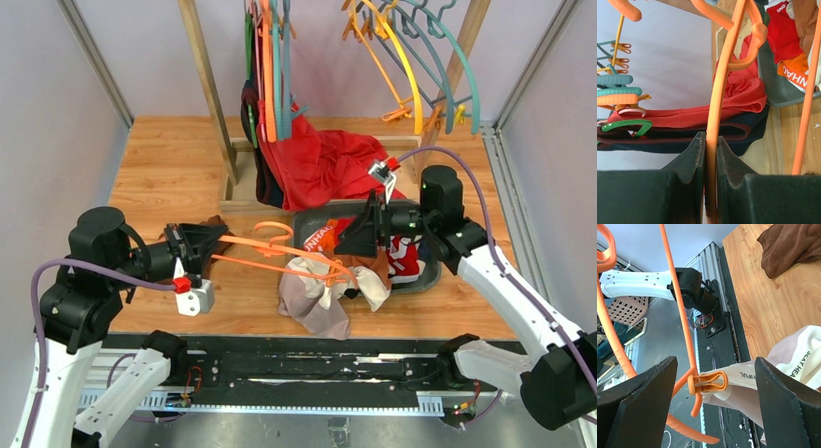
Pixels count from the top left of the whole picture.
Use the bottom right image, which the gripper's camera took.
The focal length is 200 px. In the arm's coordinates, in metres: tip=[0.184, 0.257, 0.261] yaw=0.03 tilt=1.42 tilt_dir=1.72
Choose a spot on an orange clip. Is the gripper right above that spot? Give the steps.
Orange clip: pixel (708, 382)
Going straight down, the gripper lands at: (820, 406)
Error right in the image ≈ -0.033 m
Error up in the image ≈ -0.005 m, after correcting for the viewing angle (in raw pixels, the point is above the landing spot)
Image right, in the arm's axes = (cos(yaw), sin(yaw)) = (cos(0.03), sin(0.03)) = (1.000, 0.030)
Image up, in the arm's axes = (-sin(yaw), cos(yaw)) = (-0.030, 1.000)
Move = error right · image right + error up · image up = -0.033 · (1.000, 0.030) + (-0.005) · (-0.030, 1.000) = (-0.033, -0.006) m
Goal = tip + move = (0.184, 0.257) + (-0.033, -0.006) = (0.151, 0.251) m
Length of the move = √((-0.033)² + (-0.006)²) = 0.034 m
Lined up (within 0.02 m)? 0.034 ≥ 0.02, so no
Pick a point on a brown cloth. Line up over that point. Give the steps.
Brown cloth: pixel (803, 243)
Going straight down, the gripper lands at: (820, 406)
Error right in the image ≈ 0.049 m, after correcting for the viewing angle (in raw pixels, the point is left of the landing spot)
Error up in the image ≈ 0.316 m
Image right, in the arm's axes = (cos(yaw), sin(yaw)) = (cos(0.03), sin(0.03)) = (1.000, 0.030)
Image up, in the arm's axes = (-sin(yaw), cos(yaw)) = (-0.030, 1.000)
Move = error right · image right + error up · image up = 0.049 · (1.000, 0.030) + 0.316 · (-0.030, 1.000) = (0.040, 0.317) m
Goal = tip + move = (0.184, 0.257) + (0.040, 0.317) = (0.224, 0.574) m
Length of the move = √(0.040² + 0.317²) = 0.320 m
Lined up already (within 0.02 m)? 0.320 ≥ 0.02, so no
